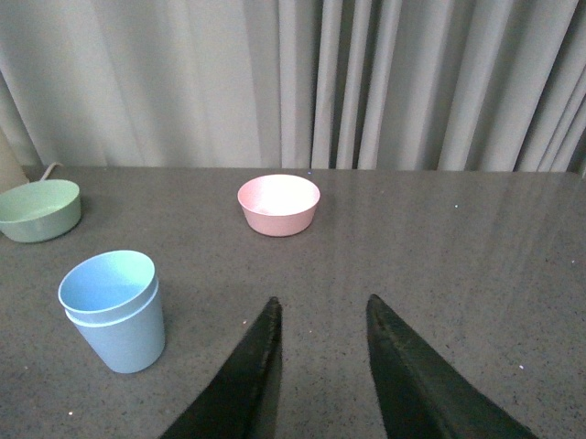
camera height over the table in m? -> The camera is at 0.302 meters.
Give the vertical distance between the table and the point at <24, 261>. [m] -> Its height is 0.000 meters.
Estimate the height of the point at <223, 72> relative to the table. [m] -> It's 0.181 meters up.
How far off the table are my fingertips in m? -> The tips are 0.228 meters up.
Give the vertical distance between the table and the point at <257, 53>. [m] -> It's 0.211 meters up.
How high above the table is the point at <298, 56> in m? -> It's 0.210 meters up.
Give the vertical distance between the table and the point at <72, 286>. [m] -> It's 0.086 meters up.
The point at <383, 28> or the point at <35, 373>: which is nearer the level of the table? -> It's the point at <35, 373>.
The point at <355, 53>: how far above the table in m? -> It's 0.215 meters up.
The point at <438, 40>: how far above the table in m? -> Its height is 0.235 meters.
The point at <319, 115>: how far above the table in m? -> Its height is 0.110 meters.
